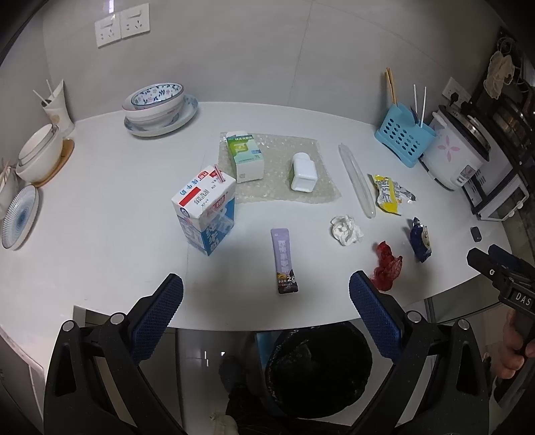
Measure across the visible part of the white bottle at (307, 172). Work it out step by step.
Actual size ≈ 4.1 cm
Edge pixels: (293, 172), (317, 173)
Size in pixels = sqrt((317 - 293)^2 + (173 - 172)^2) = 24 px
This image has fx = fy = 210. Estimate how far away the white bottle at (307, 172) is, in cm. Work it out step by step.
Distance = focal length * actual size / size in pixels = 210 * 4.1 / 24 = 35.9 cm
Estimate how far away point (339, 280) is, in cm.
29.1
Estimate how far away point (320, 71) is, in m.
0.429
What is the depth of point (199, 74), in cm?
42.0
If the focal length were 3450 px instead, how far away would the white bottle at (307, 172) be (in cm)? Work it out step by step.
Distance = focal length * actual size / size in pixels = 3450 * 4.1 / 24 = 589.4 cm
